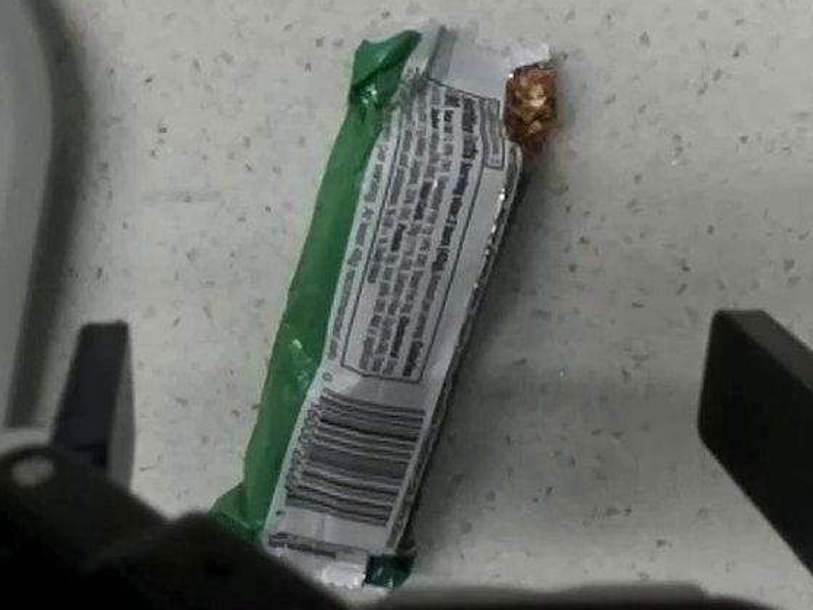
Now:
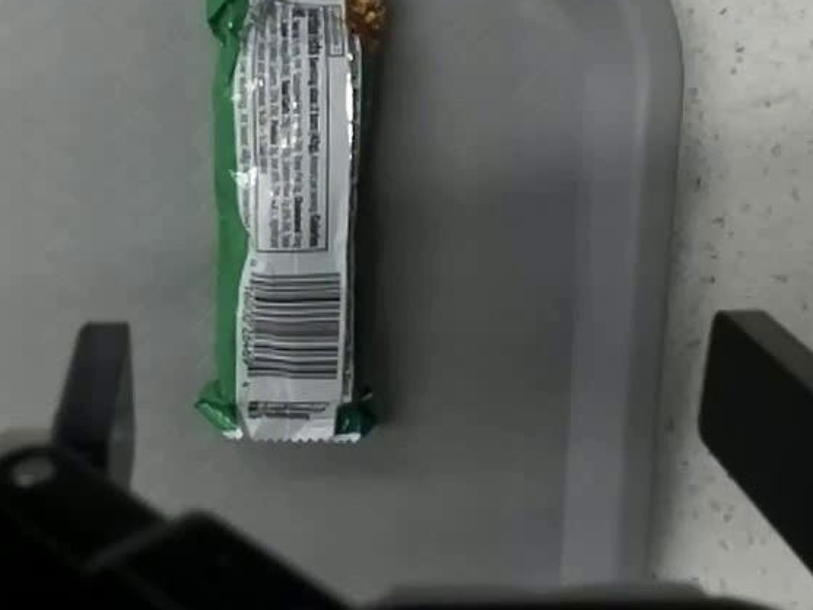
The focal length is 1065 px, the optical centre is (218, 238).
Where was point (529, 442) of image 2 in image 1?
out of view
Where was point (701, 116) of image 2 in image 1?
[110, 196]
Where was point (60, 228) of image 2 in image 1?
out of view
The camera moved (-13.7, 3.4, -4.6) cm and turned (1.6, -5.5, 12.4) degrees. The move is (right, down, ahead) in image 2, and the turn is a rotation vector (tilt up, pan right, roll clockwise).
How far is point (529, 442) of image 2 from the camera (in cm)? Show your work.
Match in image 1: out of view, so can't triangulate
Estimated depth ≈ 31.9 cm
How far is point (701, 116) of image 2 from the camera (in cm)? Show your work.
Match in image 1: (110, 196)
Lens distortion: small
Without the rotation = (110, 196) rotated by (-1.6, 5.5, -12.4) degrees = (209, 239)
Disparity in x = 209 − 701 = -492 px
Pixels from centre = 209 − 218 = -9 px
Depth = (focal length × move right − pixels from centre × move ahead) ÷ disparity = (1065 × (-13.7) − (-9) × (-4.6)) ÷ (-492) = (-14590.5 − 41.4) ÷ (-492) = -14631.9 ÷ (-492) = 29.7 cm
